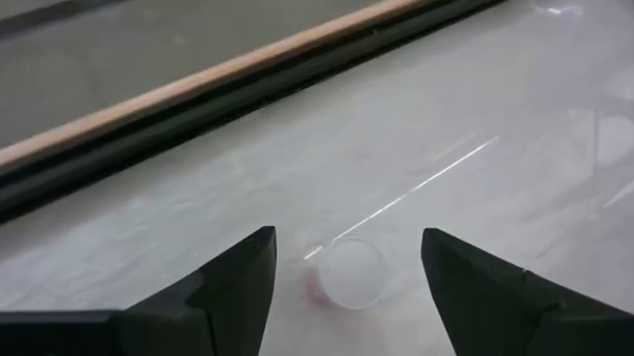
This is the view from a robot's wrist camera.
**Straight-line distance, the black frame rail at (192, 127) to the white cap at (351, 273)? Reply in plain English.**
Best guess: 12.5 centimeters.

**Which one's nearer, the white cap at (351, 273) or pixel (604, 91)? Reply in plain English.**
the white cap at (351, 273)

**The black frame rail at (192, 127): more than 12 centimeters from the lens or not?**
Yes

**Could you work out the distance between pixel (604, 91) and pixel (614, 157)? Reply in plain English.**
Looks like 5.6 centimeters.

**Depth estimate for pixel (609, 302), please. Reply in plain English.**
Estimated at 19.4 centimeters.

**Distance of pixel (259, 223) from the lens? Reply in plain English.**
It's 18.8 centimeters away.

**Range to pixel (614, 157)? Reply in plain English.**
23.2 centimeters.

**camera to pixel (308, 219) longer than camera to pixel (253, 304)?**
Yes

